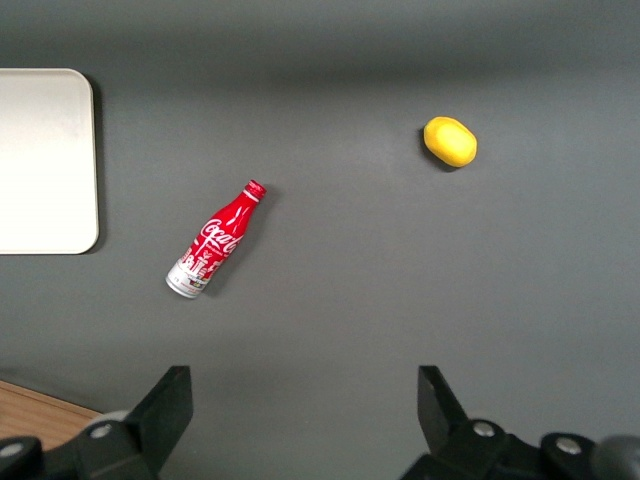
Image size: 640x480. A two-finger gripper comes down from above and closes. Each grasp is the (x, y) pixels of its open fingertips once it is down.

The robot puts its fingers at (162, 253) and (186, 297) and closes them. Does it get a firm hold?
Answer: No

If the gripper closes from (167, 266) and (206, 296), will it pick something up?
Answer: No

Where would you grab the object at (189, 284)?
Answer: [[202, 222], [240, 252]]

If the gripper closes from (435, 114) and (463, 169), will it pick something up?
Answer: Yes

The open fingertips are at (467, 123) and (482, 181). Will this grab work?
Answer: No

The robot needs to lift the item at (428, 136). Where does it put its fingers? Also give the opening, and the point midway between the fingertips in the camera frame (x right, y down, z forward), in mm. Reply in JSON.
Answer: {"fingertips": [[435, 170], [461, 118]], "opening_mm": 84, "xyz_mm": [182, -141, 564]}

